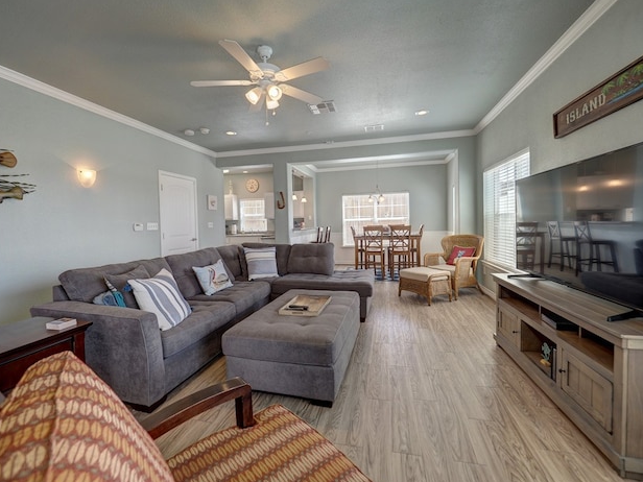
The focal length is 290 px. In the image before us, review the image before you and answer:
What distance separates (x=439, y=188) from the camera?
296 inches

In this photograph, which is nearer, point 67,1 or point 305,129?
point 67,1

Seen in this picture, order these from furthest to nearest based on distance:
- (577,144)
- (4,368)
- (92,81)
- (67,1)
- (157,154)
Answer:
(157,154), (92,81), (577,144), (67,1), (4,368)

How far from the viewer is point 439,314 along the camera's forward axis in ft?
12.1

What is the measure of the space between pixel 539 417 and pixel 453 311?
2.10 m

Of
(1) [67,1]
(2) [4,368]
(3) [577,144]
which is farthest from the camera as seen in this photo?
(3) [577,144]

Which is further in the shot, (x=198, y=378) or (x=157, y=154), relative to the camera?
(x=157, y=154)

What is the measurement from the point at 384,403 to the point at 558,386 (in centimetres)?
106

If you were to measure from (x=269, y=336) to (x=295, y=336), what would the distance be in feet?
0.59

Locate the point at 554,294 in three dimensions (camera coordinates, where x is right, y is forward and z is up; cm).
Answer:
(161, 203, -37)

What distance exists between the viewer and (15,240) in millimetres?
2831

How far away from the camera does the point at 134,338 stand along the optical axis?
1.82 metres

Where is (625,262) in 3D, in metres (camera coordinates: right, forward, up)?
(1.62, 1.57, -0.11)

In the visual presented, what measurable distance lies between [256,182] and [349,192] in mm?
2708

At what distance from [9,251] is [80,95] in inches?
74.8

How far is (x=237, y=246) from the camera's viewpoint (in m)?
4.22

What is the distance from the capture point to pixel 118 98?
11.3 feet

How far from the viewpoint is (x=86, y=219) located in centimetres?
354

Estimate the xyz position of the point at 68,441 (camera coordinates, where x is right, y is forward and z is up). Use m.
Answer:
(-0.38, 0.44, -0.30)

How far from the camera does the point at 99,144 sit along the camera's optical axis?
3.74 meters

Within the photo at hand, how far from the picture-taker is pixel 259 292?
10.7 feet

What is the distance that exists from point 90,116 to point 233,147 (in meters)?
2.46

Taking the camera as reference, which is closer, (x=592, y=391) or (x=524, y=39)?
(x=592, y=391)
